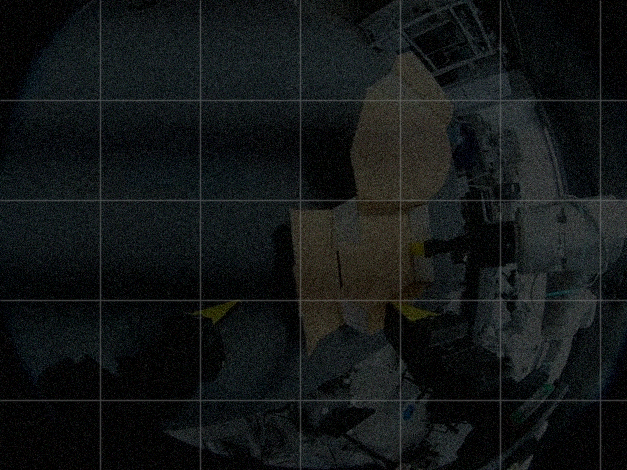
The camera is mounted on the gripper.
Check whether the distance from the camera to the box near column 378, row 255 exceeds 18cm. Yes
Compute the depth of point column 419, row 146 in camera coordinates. The picture puts point column 419, row 146 at a depth of 22.0cm.
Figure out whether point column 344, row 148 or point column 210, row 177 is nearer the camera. For point column 210, row 177 versus point column 344, row 148, closer to the camera is point column 210, row 177.
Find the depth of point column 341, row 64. Point column 341, row 64 lies at roughly 28.7cm from the camera.
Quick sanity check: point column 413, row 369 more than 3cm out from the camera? Yes
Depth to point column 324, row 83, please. Relative to the camera, point column 324, row 83 sits at a depth of 25.3cm.
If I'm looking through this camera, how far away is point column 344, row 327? Relative to the camera, point column 344, row 327 sits at a depth of 23.7cm.
